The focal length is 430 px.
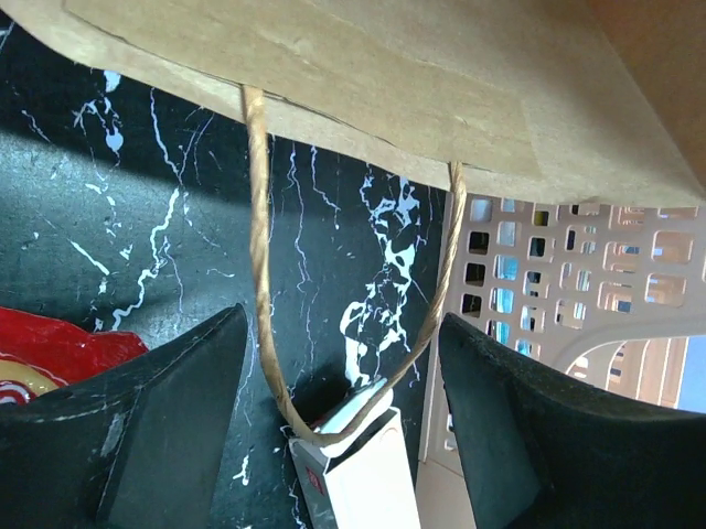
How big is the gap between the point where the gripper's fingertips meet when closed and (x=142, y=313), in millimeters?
82

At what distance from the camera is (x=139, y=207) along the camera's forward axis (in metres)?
0.166

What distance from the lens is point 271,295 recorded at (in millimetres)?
211

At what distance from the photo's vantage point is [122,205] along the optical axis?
162mm

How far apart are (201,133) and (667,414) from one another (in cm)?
17.6

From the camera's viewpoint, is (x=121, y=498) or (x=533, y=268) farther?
(x=533, y=268)

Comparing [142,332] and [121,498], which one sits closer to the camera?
[121,498]

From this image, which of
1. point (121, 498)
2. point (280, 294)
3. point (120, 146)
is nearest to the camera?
point (121, 498)

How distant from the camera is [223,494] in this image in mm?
207

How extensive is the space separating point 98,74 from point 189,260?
0.076 m

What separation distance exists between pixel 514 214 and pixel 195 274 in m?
0.184

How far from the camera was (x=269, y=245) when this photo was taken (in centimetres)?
20.7

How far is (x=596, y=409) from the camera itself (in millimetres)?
68

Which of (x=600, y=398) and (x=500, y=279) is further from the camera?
(x=500, y=279)

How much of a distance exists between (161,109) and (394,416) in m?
0.182

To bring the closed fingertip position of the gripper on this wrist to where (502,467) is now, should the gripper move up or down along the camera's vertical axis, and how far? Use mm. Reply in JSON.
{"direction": "down", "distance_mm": 22}

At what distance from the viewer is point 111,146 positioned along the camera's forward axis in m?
0.157

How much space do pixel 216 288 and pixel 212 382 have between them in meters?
0.083

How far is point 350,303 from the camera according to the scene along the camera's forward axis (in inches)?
9.67

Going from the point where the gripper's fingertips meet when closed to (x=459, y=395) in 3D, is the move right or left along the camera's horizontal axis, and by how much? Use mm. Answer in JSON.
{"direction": "right", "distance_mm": 34}

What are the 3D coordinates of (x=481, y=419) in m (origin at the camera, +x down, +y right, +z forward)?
(0.036, 0.032, 0.101)

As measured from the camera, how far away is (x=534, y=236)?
249 mm

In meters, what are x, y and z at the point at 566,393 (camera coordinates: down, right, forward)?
(0.023, 0.041, 0.079)

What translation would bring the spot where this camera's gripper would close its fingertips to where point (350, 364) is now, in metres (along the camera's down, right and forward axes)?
(0.037, 0.005, 0.103)

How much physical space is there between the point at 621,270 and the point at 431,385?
0.463 ft

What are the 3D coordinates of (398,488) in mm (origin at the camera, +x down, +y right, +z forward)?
(123, 30, 239)

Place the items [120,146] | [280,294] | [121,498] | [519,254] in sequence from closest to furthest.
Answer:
[121,498] → [120,146] → [280,294] → [519,254]
